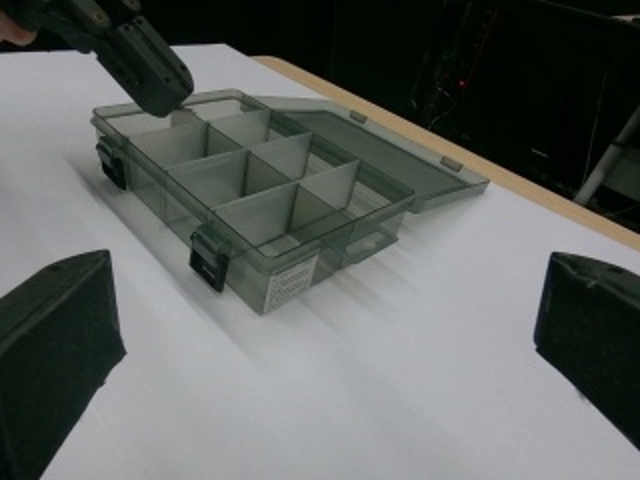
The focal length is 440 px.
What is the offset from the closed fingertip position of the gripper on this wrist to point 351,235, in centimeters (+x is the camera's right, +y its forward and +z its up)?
(1.6, 13.1, 0.9)

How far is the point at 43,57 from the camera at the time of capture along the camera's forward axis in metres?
0.463

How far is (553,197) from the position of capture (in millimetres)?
473

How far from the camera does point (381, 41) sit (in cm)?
160.8

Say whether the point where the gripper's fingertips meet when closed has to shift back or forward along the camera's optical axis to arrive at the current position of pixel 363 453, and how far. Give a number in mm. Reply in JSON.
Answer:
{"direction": "forward", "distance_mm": 71}

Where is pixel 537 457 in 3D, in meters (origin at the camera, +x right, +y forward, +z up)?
(0.096, 0.200, -0.097)

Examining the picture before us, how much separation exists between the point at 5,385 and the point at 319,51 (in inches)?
64.03

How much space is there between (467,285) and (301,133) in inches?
6.54

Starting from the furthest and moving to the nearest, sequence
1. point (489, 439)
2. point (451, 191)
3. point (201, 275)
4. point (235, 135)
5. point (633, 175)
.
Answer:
point (633, 175)
point (451, 191)
point (235, 135)
point (201, 275)
point (489, 439)

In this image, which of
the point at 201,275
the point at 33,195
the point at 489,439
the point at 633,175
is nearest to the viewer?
the point at 489,439

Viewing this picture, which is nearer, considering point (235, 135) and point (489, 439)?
point (489, 439)

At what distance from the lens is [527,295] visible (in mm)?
293

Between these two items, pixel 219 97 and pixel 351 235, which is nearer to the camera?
pixel 351 235

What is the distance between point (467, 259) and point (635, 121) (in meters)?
1.409

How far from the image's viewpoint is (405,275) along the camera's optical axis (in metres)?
0.285

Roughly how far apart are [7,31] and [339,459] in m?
0.231

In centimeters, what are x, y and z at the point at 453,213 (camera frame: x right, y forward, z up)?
(10.7, 36.2, 2.2)

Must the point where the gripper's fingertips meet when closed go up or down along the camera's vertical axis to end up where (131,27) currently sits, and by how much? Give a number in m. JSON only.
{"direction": "up", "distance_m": 0.101}

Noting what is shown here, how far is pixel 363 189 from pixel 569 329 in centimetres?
24.0

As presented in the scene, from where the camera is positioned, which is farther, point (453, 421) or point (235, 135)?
point (235, 135)

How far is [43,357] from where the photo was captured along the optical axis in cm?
6.0

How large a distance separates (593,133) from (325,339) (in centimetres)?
180.0

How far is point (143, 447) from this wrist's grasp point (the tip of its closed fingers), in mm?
116

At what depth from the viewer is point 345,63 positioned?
1591mm

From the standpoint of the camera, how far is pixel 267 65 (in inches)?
25.26

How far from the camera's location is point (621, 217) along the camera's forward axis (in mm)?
1664

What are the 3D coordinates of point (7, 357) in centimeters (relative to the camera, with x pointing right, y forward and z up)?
(-4.0, 5.2, -1.5)
